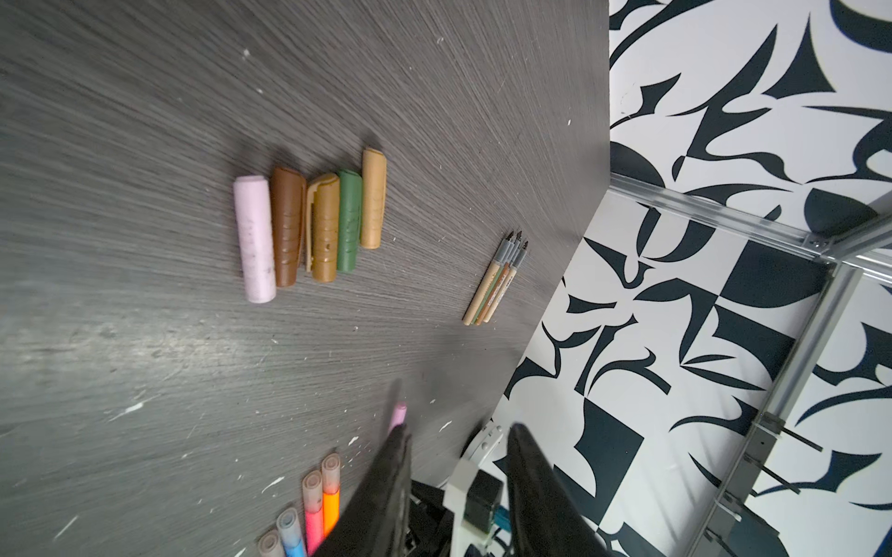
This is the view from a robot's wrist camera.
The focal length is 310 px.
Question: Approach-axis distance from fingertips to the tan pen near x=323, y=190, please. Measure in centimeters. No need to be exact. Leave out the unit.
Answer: 10

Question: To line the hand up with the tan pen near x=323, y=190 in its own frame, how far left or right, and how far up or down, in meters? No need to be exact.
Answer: left: 0.07; up: 0.05

